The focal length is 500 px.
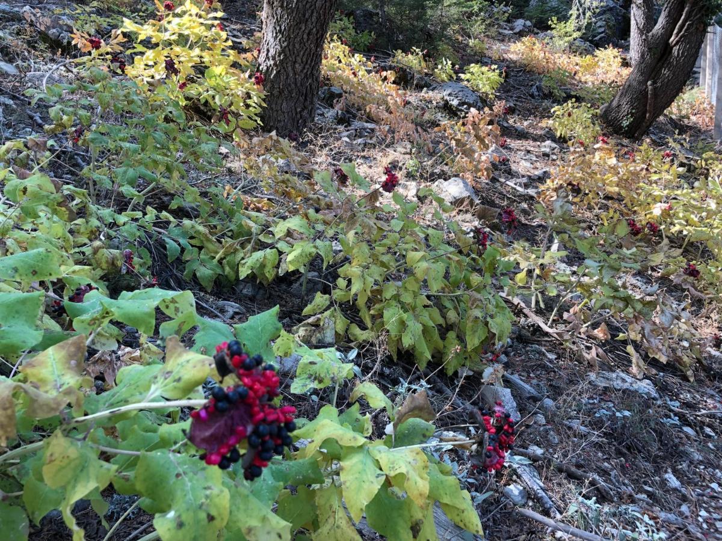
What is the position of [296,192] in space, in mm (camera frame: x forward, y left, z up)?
(2969, 378, 463)

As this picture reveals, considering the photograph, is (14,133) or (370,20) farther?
(370,20)

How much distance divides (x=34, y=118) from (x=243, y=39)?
3.97m

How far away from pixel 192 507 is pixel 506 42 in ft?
51.0

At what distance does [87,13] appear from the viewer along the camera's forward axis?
19.7 feet

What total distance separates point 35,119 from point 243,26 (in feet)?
17.5

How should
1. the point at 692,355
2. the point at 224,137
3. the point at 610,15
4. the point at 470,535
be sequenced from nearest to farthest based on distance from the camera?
the point at 470,535 → the point at 692,355 → the point at 224,137 → the point at 610,15

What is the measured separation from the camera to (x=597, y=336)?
11.1ft

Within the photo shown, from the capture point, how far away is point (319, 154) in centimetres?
522

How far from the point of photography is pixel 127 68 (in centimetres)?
360

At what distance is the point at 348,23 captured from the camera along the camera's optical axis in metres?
9.63

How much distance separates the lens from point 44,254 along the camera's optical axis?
126 centimetres

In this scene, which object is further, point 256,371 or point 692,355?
point 692,355

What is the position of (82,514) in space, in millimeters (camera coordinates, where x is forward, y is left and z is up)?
(1438, 797, -697)

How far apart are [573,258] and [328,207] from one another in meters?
2.94

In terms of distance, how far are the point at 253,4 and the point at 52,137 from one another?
7.18 meters

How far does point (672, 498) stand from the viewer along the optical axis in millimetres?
2328

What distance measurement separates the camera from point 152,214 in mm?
2496

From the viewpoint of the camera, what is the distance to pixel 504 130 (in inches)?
313

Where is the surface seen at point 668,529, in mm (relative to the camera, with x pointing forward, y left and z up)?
(2105, -1285, -1086)

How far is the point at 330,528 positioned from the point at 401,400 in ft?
3.78

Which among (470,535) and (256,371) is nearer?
(256,371)

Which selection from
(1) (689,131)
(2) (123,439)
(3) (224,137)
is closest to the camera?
(2) (123,439)
